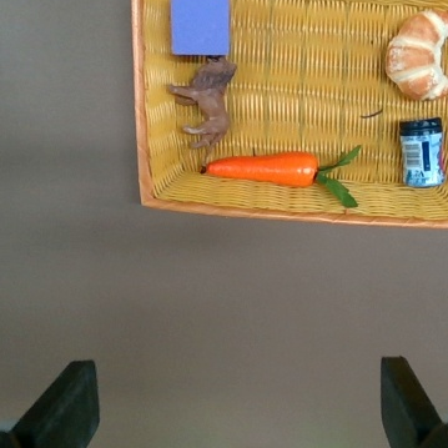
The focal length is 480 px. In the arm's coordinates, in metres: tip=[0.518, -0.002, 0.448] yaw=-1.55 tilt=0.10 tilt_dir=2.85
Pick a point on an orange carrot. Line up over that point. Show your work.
Orange carrot: at (292, 169)
Where the gripper would land: (270, 168)
Gap right in the picture ≈ 0.026 m
Gap up in the picture ≈ -0.001 m
Picture right, in the arm's axes = (cos(yaw), sin(yaw)) = (cos(-1.55), sin(-1.55)) = (0.021, -1.000)
Picture up, in the arm's axes = (-sin(yaw), cos(yaw)) = (1.000, 0.021)
Move = gap right * picture right + gap up * picture up = 0.026 * (0.021, -1.000) + (-0.001) * (1.000, 0.021) = (0.000, -0.026) m
Goal = tip + move = (0.518, -0.002) + (0.000, -0.026) = (0.518, -0.028) m
Distance to move = sqrt(0.000^2 + (-0.026)^2) = 0.026 m
Lined up before the move (within 0.02 m)? 0.026 >= 0.02, so no
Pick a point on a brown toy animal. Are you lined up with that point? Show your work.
Brown toy animal: at (212, 76)
Where the gripper would land: (270, 168)
Gap right in the picture ≈ -0.063 m
Gap up in the picture ≈ 0.104 m
Picture right, in the arm's axes = (cos(yaw), sin(yaw)) = (cos(-1.55), sin(-1.55)) = (0.021, -1.000)
Picture up, in the arm's axes = (-sin(yaw), cos(yaw)) = (1.000, 0.021)
Move = gap right * picture right + gap up * picture up = -0.063 * (0.021, -1.000) + 0.104 * (1.000, 0.021) = (0.103, 0.065) m
Goal = tip + move = (0.518, -0.002) + (0.103, 0.065) = (0.621, 0.063) m
Distance to move = sqrt(0.103^2 + 0.065^2) = 0.122 m
Lined up (within 0.02 m)? 0.122 >= 0.02, so no
